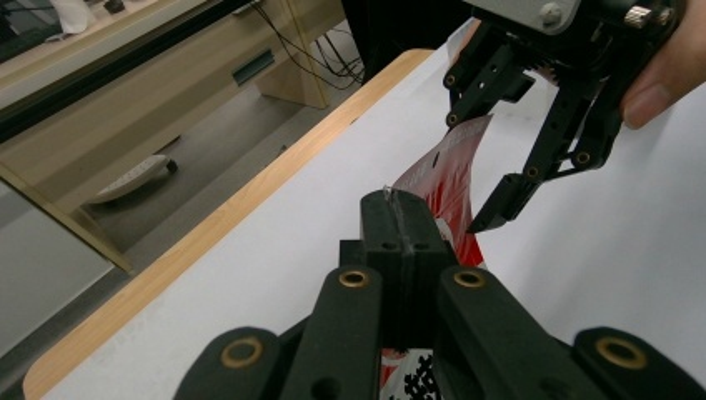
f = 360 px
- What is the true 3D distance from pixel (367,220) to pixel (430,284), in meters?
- around 0.025 meters
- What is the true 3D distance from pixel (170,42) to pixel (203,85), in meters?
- around 0.215 meters
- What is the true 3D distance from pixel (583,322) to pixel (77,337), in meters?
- around 0.543 meters
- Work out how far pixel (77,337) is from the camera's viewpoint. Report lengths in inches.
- around 17.1 inches
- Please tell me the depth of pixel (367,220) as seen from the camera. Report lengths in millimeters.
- around 97 millimeters
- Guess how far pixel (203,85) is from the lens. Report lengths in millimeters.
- around 1370 millimeters
